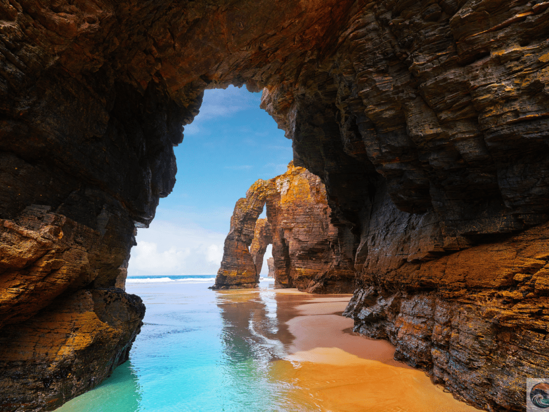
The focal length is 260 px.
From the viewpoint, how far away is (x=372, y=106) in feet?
23.3

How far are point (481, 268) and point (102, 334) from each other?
897cm

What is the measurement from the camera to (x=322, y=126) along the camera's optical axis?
1180 centimetres

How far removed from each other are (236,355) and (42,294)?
225 inches

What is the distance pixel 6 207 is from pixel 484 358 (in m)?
10.5

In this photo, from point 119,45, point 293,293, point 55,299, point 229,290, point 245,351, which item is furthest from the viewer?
point 229,290

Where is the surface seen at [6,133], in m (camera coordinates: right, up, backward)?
(-6.00, 1.63, -5.75)

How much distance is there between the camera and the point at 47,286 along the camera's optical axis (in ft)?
17.6

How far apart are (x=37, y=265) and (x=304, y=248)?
2682cm

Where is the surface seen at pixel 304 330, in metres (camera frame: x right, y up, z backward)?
(1.32, -5.46, -11.52)

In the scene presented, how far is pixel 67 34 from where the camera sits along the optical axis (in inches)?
222

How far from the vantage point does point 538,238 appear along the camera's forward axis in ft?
17.0

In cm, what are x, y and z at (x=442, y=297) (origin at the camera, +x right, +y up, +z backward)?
(419, -227, -661)

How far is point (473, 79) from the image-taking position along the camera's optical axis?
214 inches

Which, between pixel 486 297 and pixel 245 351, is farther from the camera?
pixel 245 351

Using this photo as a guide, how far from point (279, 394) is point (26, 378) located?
5175 mm

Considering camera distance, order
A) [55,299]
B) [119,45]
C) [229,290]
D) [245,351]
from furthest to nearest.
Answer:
[229,290] > [245,351] > [119,45] > [55,299]

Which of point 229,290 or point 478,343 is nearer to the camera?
point 478,343

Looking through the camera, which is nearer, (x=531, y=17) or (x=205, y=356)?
(x=531, y=17)

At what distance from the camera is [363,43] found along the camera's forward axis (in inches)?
274

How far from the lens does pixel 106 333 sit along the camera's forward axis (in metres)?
6.53

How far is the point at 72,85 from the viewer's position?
6934mm

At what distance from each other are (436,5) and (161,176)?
11.7 meters
